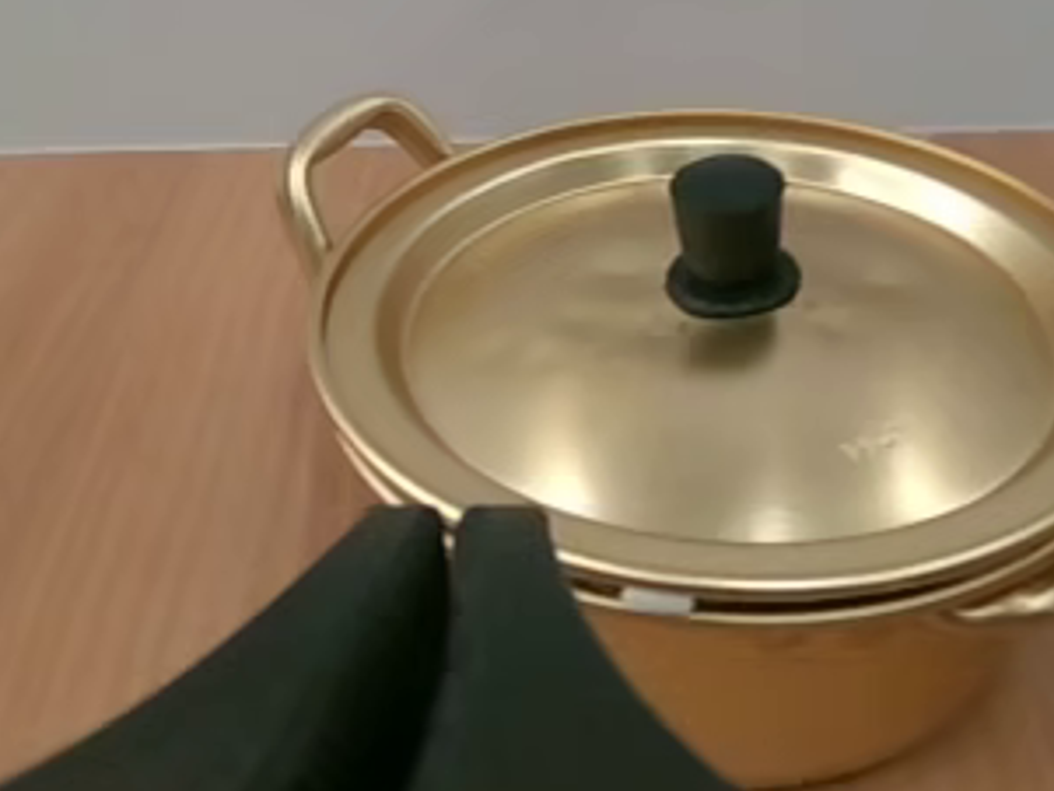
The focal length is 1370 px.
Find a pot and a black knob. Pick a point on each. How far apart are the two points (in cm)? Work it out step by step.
Pot: pixel (824, 397), depth ≈ 24.7 cm
Black knob: pixel (730, 274), depth ≈ 26.4 cm
Gap in the image plane ≈ 2.6 cm
Depth gap = 26.4 − 24.7 = 1.7 cm
Distance = √(gap in the image plane² + depth gap²) = √(2.6² + 1.7²) = 3.1 cm
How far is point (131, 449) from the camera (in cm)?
35.3
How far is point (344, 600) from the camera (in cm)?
9.6
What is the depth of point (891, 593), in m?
0.21
